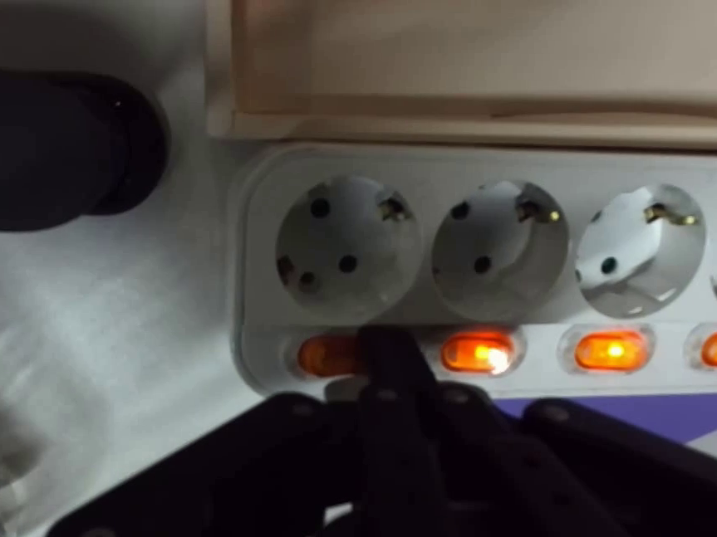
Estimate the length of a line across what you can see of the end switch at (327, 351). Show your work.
Actual size: about 1.2 cm
Edge pixels: (326, 335), (330, 376)
Apparent size = sqrt((330 - 326)^2 + (376 - 335)^2) = 41 px
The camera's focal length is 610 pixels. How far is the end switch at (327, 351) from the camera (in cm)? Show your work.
Depth = focal length * actual size / apparent size = 610 * 1.2 / 41 = 17.9 cm
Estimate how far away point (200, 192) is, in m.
0.189
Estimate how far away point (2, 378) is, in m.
0.200
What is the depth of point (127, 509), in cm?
9.2
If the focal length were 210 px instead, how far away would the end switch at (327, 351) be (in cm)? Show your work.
Depth = focal length * actual size / apparent size = 210 * 1.2 / 41 = 6.1 cm
